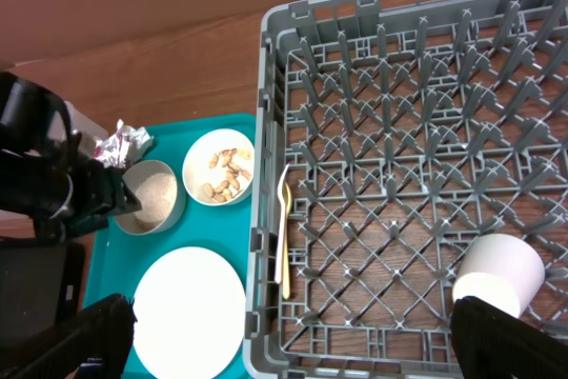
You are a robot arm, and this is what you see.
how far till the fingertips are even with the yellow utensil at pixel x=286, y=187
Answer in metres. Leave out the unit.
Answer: 0.355
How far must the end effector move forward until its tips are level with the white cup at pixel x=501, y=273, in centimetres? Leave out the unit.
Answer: 17.9
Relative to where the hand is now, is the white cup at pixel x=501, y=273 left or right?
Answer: right
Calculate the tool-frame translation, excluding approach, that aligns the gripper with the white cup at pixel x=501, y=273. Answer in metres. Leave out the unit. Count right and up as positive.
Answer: 0.190, -0.128
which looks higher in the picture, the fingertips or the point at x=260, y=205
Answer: the point at x=260, y=205
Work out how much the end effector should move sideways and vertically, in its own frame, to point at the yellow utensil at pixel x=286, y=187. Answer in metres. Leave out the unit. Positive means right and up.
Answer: -0.009, -0.124
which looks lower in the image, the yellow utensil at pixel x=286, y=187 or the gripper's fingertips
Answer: the gripper's fingertips
